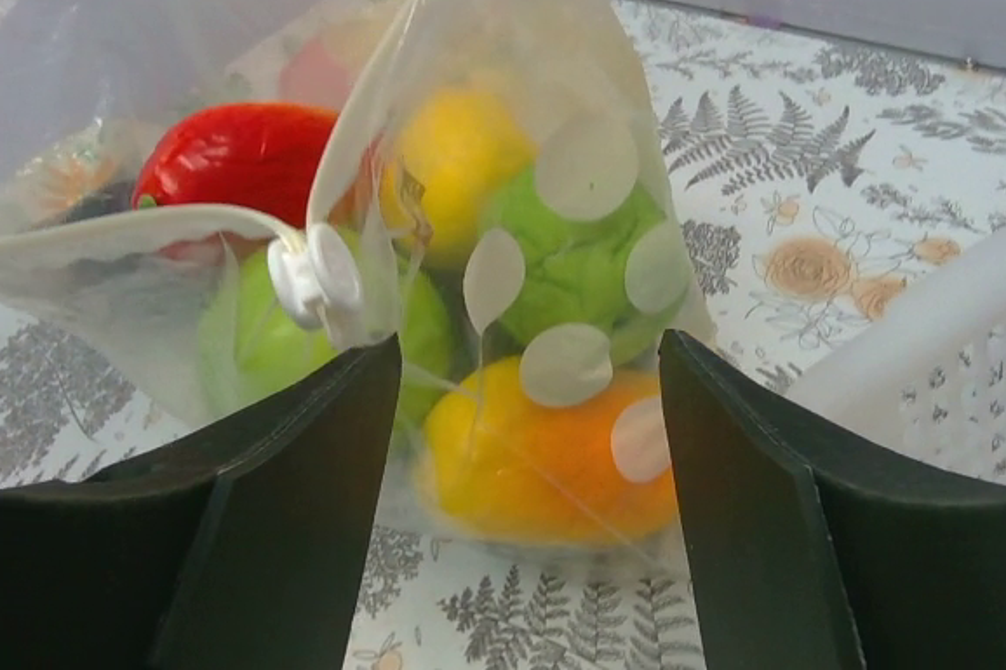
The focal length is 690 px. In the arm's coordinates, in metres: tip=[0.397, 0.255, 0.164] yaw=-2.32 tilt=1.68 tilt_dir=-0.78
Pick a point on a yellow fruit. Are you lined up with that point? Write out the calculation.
Yellow fruit: pixel (519, 470)
Where the gripper would land if lowered vertically: (607, 529)
Offset right in the picture ≈ -0.021 m
Offset up in the picture ≈ 0.009 m
Picture right, in the arm's axes = (cos(yaw), sin(yaw)) = (cos(-2.32), sin(-2.32)) = (-0.681, -0.732)
Picture up, in the arm's axes = (-sin(yaw), cos(yaw)) = (0.732, -0.681)
Move = offset right × picture right + offset up × picture up = -0.021 × (-0.681, -0.732) + 0.009 × (0.732, -0.681) = (0.021, 0.009) m
Target = tip + move = (0.397, 0.255) + (0.021, 0.009) = (0.418, 0.264) m
Distance to move = √(0.021² + 0.009²) = 0.023 m
Lined up (within 0.02 m)? 0.023 ≥ 0.02, so no
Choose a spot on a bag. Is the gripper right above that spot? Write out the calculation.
Bag: pixel (321, 68)
Where the gripper would land if lowered vertically: (607, 529)
Offset right in the picture ≈ -0.069 m
Offset up in the picture ≈ 0.121 m
Picture right, in the arm's axes = (cos(yaw), sin(yaw)) = (cos(-2.32), sin(-2.32)) = (-0.681, -0.732)
Picture up, in the arm's axes = (-sin(yaw), cos(yaw)) = (0.732, -0.681)
Move = offset right × picture right + offset up × picture up = -0.069 × (-0.681, -0.732) + 0.121 × (0.732, -0.681) = (0.136, -0.032) m
Target = tip + move = (0.397, 0.255) + (0.136, -0.032) = (0.533, 0.223) m
Distance to move = √(0.136² + (-0.032)²) = 0.140 m
Lined up (within 0.02 m)? 0.140 ≥ 0.02, so no
